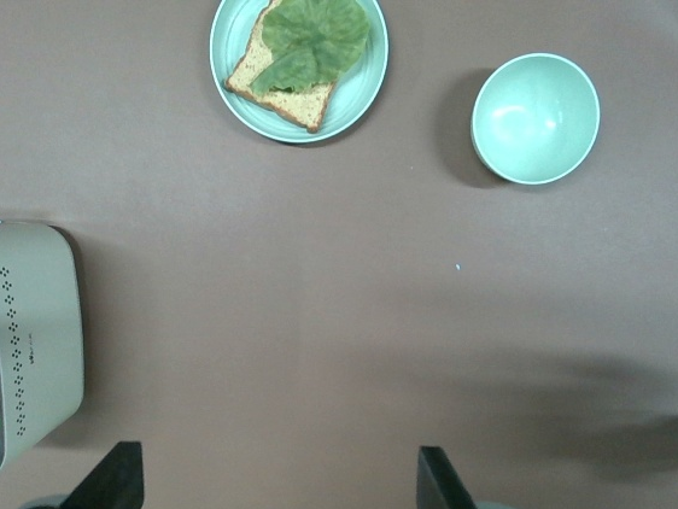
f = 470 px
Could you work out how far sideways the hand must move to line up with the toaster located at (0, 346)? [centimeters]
Left by 27.5 cm.
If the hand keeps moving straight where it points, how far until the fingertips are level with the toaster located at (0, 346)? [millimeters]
262 mm.
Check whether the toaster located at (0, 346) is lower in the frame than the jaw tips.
No.
